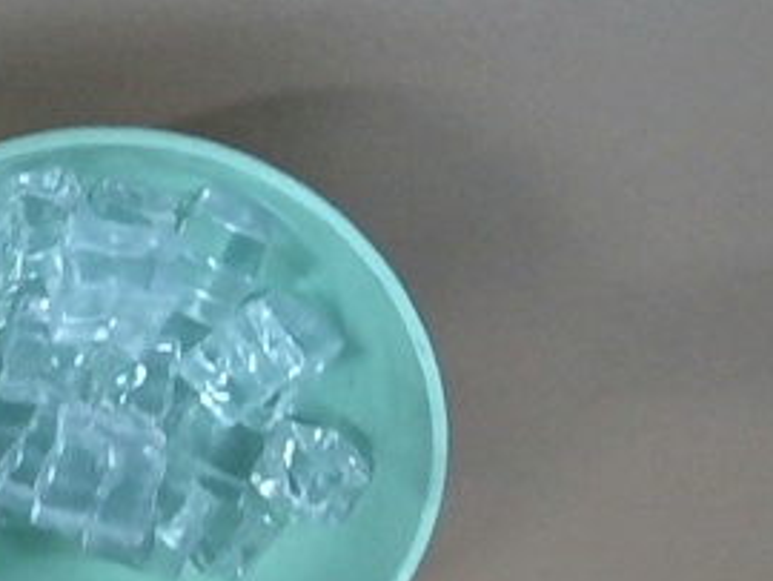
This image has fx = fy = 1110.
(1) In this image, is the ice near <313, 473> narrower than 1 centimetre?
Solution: no
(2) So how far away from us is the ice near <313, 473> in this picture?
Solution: Maybe 25.7 centimetres.
